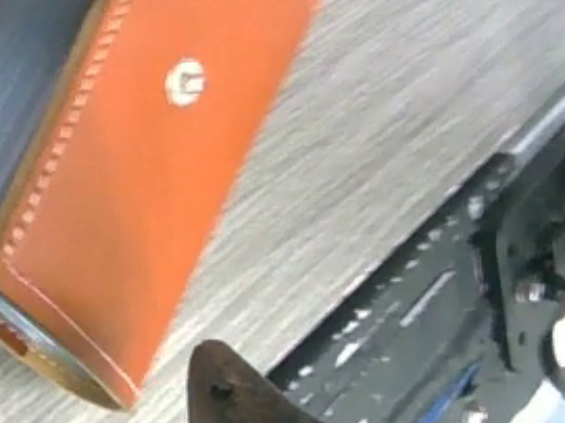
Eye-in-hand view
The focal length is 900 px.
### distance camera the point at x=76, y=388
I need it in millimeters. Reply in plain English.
I'd estimate 164 mm.

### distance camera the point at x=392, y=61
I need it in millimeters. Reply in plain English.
I'd estimate 301 mm.

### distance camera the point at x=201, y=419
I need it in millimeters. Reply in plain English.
I'd estimate 134 mm.

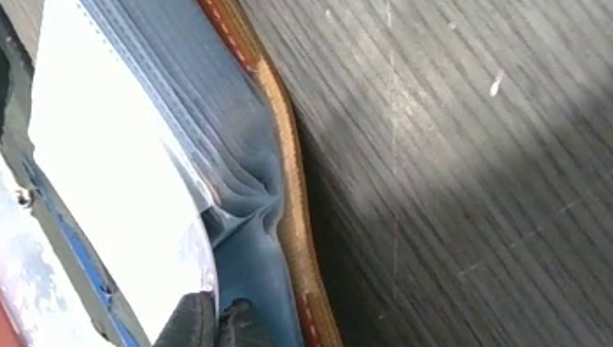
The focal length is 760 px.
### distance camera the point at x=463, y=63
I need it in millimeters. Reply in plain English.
I'd estimate 101 mm.

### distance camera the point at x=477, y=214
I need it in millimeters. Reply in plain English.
I'd estimate 110 mm.

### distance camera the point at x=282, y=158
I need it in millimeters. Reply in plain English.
I'd estimate 137 mm.

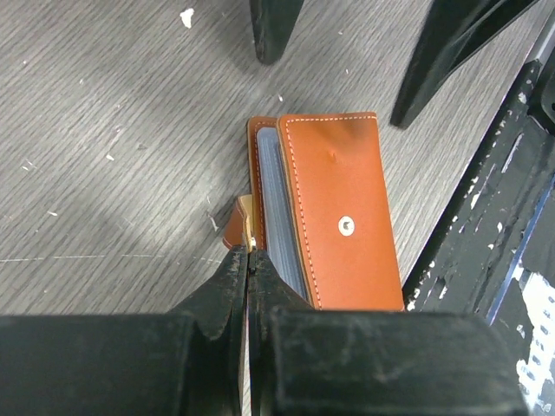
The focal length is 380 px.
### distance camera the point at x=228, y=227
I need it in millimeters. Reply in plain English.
I'd estimate 181 mm.

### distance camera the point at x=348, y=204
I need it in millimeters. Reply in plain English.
I'd estimate 169 mm.

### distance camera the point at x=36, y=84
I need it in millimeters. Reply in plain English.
I'd estimate 156 mm.

